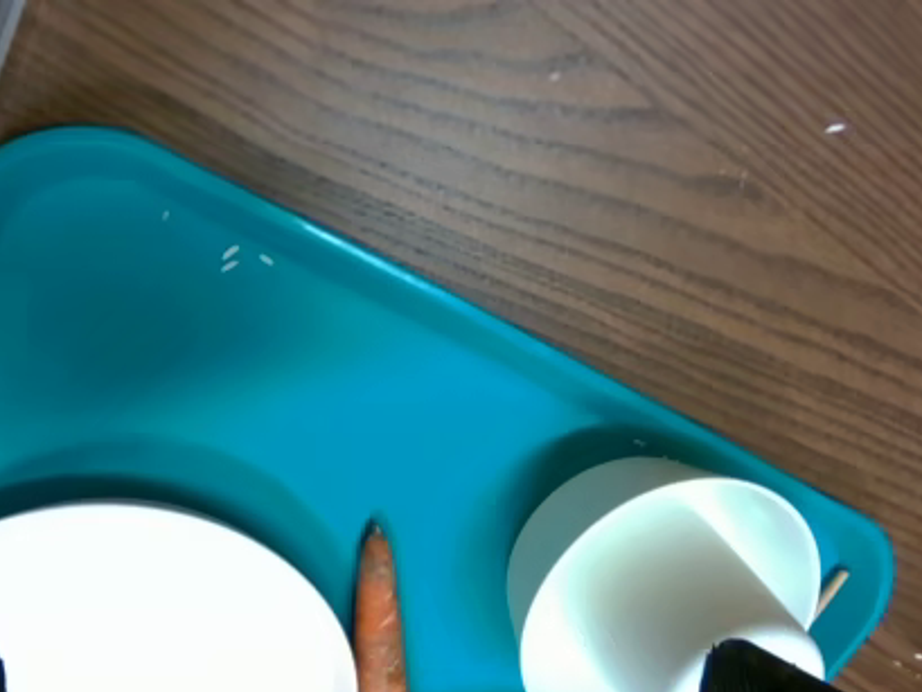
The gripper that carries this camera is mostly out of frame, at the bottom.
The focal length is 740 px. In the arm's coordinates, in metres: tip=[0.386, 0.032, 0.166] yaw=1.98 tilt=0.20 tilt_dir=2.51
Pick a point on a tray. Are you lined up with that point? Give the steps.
Tray: at (278, 391)
Spot straight below the gripper: (265, 334)
Offset right in the picture ~ 0.004 m
Offset up in the picture ~ -0.020 m
Picture right, in the arm's axes = (cos(yaw), sin(yaw)) = (cos(1.98), sin(1.98)) = (-0.398, 0.917)
Picture up, in the arm's axes = (-sin(yaw), cos(yaw)) = (-0.917, -0.398)
Move = offset right * picture right + offset up * picture up = 0.004 * (-0.398, 0.917) + (-0.020) * (-0.917, -0.398) = (0.017, 0.012) m
New position = tip + move = (0.386, 0.032) + (0.017, 0.012) = (0.403, 0.044) m
Length of the move = sqrt(0.017**2 + 0.012**2) = 0.021 m
Lined up (within 0.02 m)? 0.021 >= 0.02, so no
